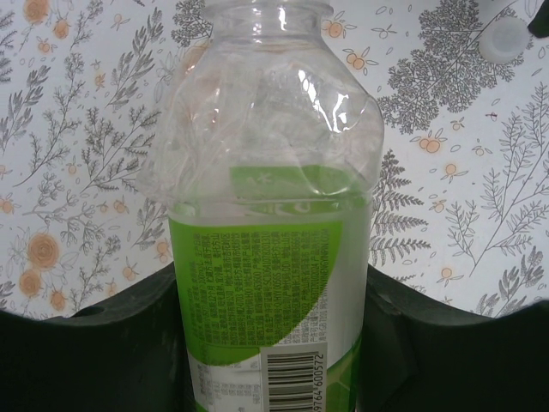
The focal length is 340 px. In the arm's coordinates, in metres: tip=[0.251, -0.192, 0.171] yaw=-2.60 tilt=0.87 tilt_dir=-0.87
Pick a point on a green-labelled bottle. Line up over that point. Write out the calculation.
Green-labelled bottle: pixel (258, 284)
Spot straight below the gripper: (274, 249)
Gap right in the image ≈ 0.010 m (as if seen from straight overhead; perspective puts the point's pixel left of the landing spot)
Gap up in the image ≈ 0.002 m
Image right, in the arm's axes = (cos(yaw), sin(yaw)) = (cos(-2.60), sin(-2.60)) = (-0.857, -0.516)
Image up, in the arm's axes = (-sin(yaw), cos(yaw)) = (0.516, -0.857)
Move = gap right × image right + gap up × image up = 0.010 × (-0.857, -0.516) + 0.002 × (0.516, -0.857) = (-0.008, -0.007) m
New position = tip + move = (0.251, -0.192) + (-0.008, -0.007) = (0.243, -0.199) m
Length of the move = √((-0.008)² + (-0.007)²) = 0.011 m
Lined up before moving (within 0.02 m)? 0.011 < 0.02, so yes
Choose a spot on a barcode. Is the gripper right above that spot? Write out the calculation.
Barcode: pixel (291, 378)
Spot straight below the gripper: (274, 249)
Gap right in the image ≈ 0.017 m
Gap up in the image ≈ -0.024 m
Image right, in the arm's axes = (cos(yaw), sin(yaw)) = (cos(-2.60), sin(-2.60)) = (-0.857, -0.516)
Image up, in the arm's axes = (-sin(yaw), cos(yaw)) = (0.516, -0.857)
Move = gap right × image right + gap up × image up = 0.017 × (-0.857, -0.516) + (-0.024) × (0.516, -0.857) = (-0.027, 0.012) m
New position = tip + move = (0.251, -0.192) + (-0.027, 0.012) = (0.224, -0.180) m
Length of the move = √((-0.027)² + 0.012²) = 0.030 m
Lined up (within 0.02 m)? 0.030 ≥ 0.02, so no
